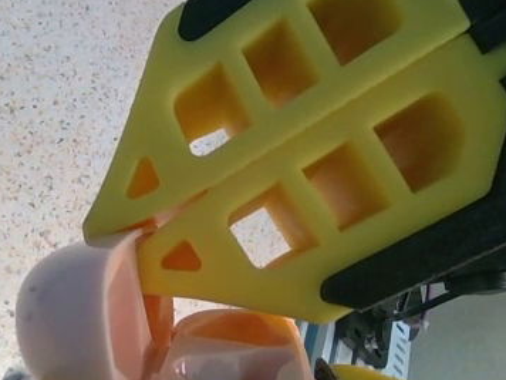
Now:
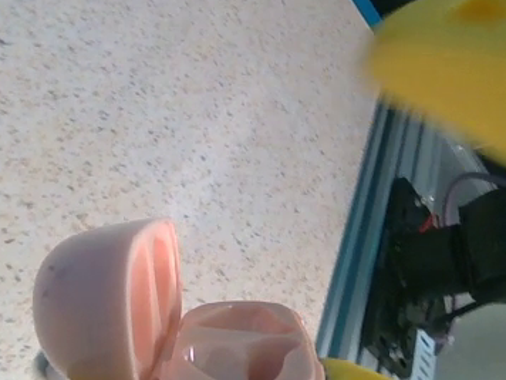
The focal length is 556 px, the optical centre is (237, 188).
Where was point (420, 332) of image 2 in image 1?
[395, 322]
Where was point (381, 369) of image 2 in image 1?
[356, 360]
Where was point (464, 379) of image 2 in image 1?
[439, 361]
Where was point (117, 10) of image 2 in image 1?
[75, 11]
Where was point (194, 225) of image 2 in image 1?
hidden
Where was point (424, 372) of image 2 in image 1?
[399, 358]
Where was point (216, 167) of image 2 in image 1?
hidden
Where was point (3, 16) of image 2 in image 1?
out of view
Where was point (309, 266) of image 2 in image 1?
hidden
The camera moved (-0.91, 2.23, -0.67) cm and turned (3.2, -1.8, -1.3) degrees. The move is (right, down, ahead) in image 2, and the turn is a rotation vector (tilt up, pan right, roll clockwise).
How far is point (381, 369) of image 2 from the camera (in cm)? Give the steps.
Match in image 1: (356, 360)
Lens distortion: small
With the camera's turn undone = (356, 360) rotated by (-3.2, 1.8, 1.3) degrees = (372, 399)
Parallax in y = 399 - 369 = 30 px
Pixels from centre = 399 - 188 = 211 px
Depth = (focal length · move down - pixels from centre · move ahead) / parallax = (556 · 2.23 - 211 · (-0.67)) / 30 = (1239.88 - (-141.37)) / 30 = 1381.25 / 30 = 46.0 cm
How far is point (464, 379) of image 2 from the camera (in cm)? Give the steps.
Match in image 1: (439, 361)
Lens distortion: small
With the camera's turn undone = (439, 361) rotated by (-3.2, 1.8, 1.3) degrees = (459, 403)
Parallax in y = 403 - 379 = 24 px
Pixels from centre = 403 - 188 = 215 px
Depth = (focal length · move down - pixels from centre · move ahead) / parallax = (556 · 2.23 - 215 · (-0.67)) / 24 = (1239.88 - (-144.05)) / 24 = 1383.93 / 24 = 57.7 cm
